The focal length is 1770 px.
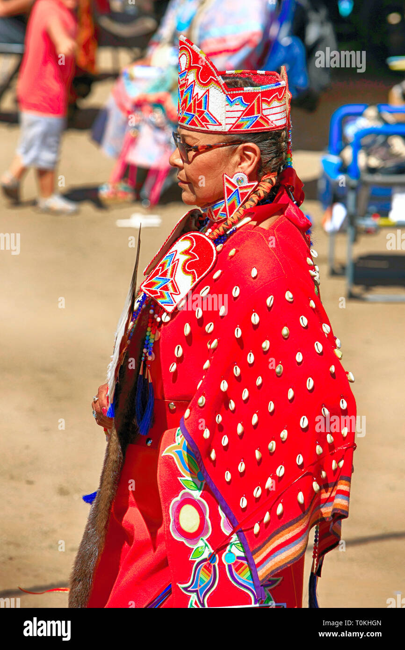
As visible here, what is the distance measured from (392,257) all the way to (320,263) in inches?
37.6

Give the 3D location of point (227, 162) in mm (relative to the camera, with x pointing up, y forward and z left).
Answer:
(425, 4617, -64)

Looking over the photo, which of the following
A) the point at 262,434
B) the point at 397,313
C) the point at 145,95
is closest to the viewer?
the point at 262,434

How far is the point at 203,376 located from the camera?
4418 mm

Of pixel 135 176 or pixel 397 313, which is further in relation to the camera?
pixel 135 176

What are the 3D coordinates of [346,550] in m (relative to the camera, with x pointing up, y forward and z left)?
(-1.08, 8.49, -0.69)

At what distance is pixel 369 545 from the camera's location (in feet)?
28.1

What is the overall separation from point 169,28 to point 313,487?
51.9ft

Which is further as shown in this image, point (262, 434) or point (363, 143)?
point (363, 143)

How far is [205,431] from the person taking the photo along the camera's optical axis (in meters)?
4.30

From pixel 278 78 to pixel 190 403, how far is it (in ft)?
3.13

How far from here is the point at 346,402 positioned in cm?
437

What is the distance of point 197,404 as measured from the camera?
170 inches

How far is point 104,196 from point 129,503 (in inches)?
565

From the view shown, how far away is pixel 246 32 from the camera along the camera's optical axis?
19453mm

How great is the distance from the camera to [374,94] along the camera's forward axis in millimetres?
27187

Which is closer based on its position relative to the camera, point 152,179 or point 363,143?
point 363,143

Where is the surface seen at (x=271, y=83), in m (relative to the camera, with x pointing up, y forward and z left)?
(0.64, 4.70, -0.18)

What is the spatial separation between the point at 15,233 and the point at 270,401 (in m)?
12.7

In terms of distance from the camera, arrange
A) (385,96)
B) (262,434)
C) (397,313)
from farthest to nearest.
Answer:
(385,96)
(397,313)
(262,434)

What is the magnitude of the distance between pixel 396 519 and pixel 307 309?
479cm

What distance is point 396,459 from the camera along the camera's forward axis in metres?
10.0

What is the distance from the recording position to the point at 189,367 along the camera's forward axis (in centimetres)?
458
